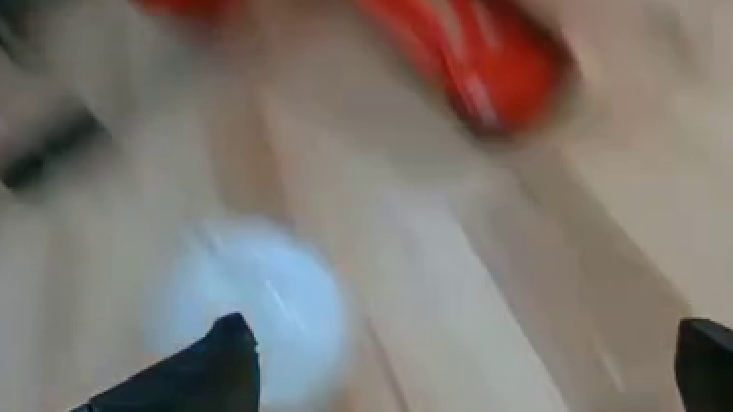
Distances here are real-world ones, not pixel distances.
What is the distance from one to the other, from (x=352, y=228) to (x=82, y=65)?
0.843 ft

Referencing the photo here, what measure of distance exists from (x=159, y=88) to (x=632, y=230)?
0.845ft

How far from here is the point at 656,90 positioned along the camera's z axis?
8.73 inches

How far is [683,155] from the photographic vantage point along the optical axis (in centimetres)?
20.0

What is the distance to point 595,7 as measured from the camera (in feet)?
0.861

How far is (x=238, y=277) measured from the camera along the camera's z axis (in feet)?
0.786

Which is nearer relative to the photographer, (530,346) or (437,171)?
(530,346)

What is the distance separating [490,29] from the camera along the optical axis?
24.1 centimetres

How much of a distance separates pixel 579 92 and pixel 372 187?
0.271ft

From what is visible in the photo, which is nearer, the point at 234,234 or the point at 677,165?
the point at 677,165

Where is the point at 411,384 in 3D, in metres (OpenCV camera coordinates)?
(0.013, 0.051, 0.186)

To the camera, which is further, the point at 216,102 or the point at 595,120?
the point at 216,102

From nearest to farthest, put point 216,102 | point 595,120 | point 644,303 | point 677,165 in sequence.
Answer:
point 644,303
point 677,165
point 595,120
point 216,102

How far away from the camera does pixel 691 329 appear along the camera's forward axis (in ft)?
0.324

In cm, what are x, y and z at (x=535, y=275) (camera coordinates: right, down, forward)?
(5.1, 2.1, 19.4)

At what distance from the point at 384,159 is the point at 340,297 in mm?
61

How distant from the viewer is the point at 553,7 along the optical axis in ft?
0.894

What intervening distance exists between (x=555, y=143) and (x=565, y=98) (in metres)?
0.022

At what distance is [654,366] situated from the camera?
162 millimetres

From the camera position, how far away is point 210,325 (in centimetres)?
22.9

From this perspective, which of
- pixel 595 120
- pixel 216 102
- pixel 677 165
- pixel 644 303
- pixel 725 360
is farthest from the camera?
pixel 216 102

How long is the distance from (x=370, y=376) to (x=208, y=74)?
208mm

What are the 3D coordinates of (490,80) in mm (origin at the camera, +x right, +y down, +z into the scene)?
(44, -45, 233)
